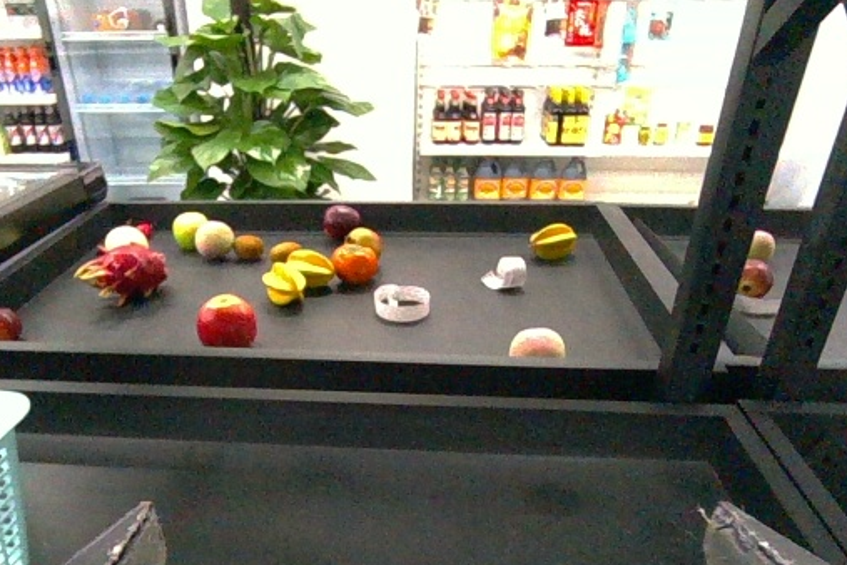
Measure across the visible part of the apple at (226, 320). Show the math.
Actual span ≈ 9.2 cm
Opposite edges: (197, 320), (256, 320)
Apparent span = 256 - 197 = 59 px
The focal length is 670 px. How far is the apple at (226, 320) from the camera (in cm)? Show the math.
Distance = focal length × actual span / apparent span = 670 × 9.2 / 59 = 104.5 cm
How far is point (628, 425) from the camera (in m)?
0.795
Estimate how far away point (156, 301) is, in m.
1.259
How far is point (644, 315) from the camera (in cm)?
112.7
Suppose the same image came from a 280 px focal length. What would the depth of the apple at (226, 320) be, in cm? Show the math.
Distance = focal length × actual span / apparent span = 280 × 9.2 / 59 = 43.7 cm
